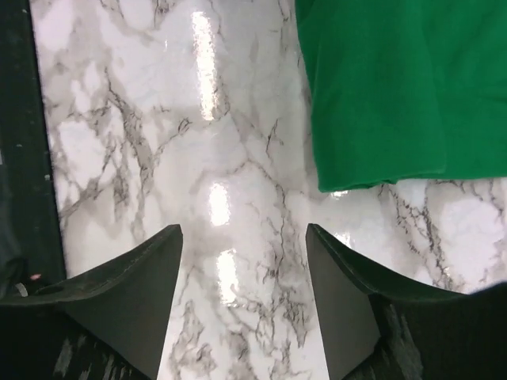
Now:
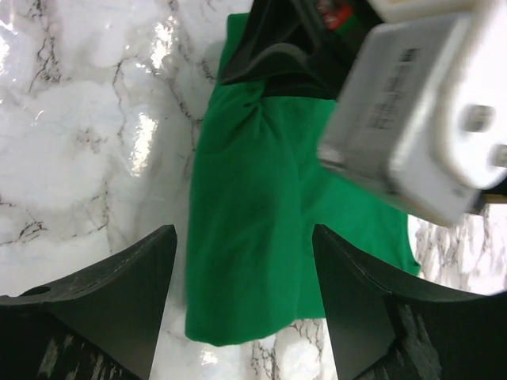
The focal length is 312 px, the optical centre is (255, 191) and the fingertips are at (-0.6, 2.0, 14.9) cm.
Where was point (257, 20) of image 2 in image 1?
out of view
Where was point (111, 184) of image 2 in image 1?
[224, 76]
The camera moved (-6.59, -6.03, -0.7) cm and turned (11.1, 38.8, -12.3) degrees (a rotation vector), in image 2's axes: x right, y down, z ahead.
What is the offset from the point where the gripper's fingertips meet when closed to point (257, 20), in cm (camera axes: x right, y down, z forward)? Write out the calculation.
Match in image 1: out of view, so can't triangulate
Estimated depth ~ 18.1 cm
Right of the camera ~ 0.1 cm
Down from the camera ~ -10.1 cm
From the fingertips = (right, down, depth) - fingertips = (0.1, -10.1, 18.1) - (-0.6, 2.0, 14.9) = (0.7, -12.1, 3.2) cm
Would closing now pinch that exact spot? no
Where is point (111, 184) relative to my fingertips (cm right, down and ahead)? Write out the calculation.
Match in image 1: (224, 76)
Lens distortion: small
With the camera's turn undone = (224, 76) rotated by (-11.1, -38.8, 12.3) degrees = (-6, 84)
Parallax in x = -6 - 111 = -117 px
Pixels from centre = -6 - 255 = -261 px
Depth = (focal length * move right - pixels from centre * move ahead) / parallax = (312 * (-6.59) - (-261) * (-0.7)) / (-117) = (-2056.08 - 182.7) / (-117) = -2238.78 / (-117) = 19.1 cm
Right of the camera = (x - centre x) * depth / focal length = (111 - 255) * 19.1 / 312 = -8.8 cm
Down from the camera = (y - centre y) * depth / focal length = (184 - 191) * 19.1 / 312 = -0.4 cm
From the fingertips = (right, down, depth) - fingertips = (-8.8, -0.4, 19.1) - (-0.6, 2.0, 14.9) = (-8.2, -2.4, 4.2) cm
Would closing now pinch that exact spot? no
